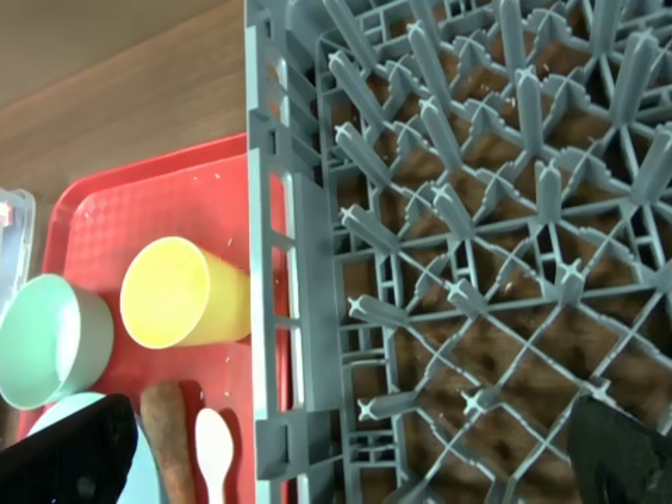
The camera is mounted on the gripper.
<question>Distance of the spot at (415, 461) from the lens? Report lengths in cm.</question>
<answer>Somewhere near 29.1 cm.</answer>
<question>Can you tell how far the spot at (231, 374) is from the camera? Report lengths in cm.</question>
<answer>I'd estimate 36.7 cm.</answer>
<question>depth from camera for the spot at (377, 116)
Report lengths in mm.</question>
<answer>344 mm.</answer>
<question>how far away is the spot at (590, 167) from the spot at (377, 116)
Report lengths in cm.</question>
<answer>Somewhere around 15.2 cm.</answer>
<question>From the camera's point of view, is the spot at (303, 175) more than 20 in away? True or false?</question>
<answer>False.</answer>
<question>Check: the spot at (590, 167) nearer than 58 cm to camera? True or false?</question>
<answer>True.</answer>
